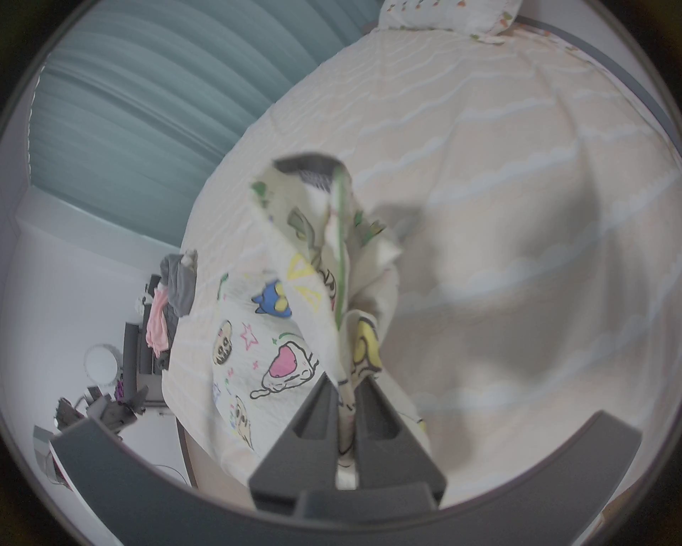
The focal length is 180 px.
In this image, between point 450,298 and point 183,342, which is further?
point 183,342

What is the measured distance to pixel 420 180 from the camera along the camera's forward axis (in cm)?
15.3

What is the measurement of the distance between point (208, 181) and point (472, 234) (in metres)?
1.530

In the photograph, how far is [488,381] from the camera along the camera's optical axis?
8.9 centimetres

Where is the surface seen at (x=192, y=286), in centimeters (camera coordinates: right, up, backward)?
(-47.4, -4.0, -49.1)

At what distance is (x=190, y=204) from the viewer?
1.501 metres

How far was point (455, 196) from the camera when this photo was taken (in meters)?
0.130

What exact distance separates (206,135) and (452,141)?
65.45 inches

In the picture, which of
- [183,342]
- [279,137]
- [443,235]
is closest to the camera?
[443,235]

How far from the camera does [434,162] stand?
5.80 inches

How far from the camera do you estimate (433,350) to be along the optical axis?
115 mm

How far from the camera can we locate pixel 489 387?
0.087 metres

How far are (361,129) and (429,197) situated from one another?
169 millimetres

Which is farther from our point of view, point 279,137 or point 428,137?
point 279,137

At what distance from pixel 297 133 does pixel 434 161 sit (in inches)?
13.85

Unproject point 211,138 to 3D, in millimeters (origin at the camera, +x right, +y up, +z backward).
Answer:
(-979, 1025, -1013)

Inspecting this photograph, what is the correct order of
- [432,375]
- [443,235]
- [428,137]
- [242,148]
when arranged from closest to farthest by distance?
1. [432,375]
2. [443,235]
3. [428,137]
4. [242,148]

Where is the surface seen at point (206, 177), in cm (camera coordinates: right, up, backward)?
(-119.7, 85.7, -131.0)

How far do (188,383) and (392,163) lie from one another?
68.2 centimetres

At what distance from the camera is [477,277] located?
0.363 ft

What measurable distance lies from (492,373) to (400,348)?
6.8cm

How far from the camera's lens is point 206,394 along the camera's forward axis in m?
0.300
